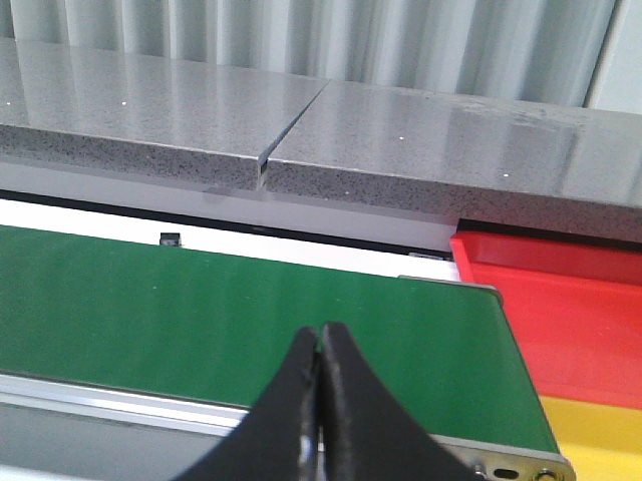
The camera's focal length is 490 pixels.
- Suppose the green conveyor belt at pixel (184, 323) gets bumped leftward in the photo. Does that move it toward the centre?
= no
- Which vertical line of a 3x3 composition grid lies closer to the green conveyor belt at pixel (184, 323): right or left?
= left
